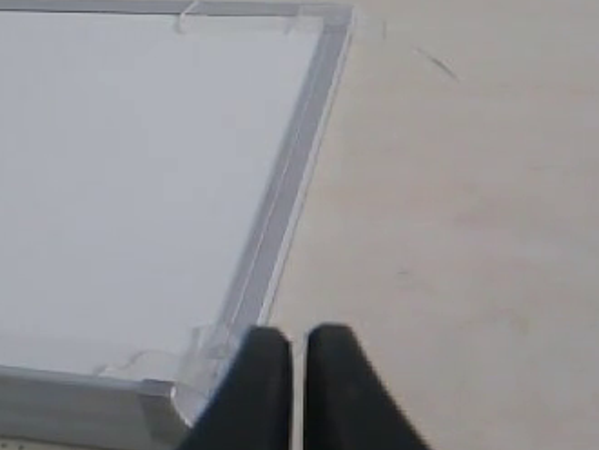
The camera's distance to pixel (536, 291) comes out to 13.2 in.
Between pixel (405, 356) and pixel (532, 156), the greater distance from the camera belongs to pixel (532, 156).
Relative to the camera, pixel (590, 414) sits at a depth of 11.7 in.
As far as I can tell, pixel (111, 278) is 13.7 in from the camera.
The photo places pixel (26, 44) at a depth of 19.1 in.
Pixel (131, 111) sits 16.8 in from the camera.
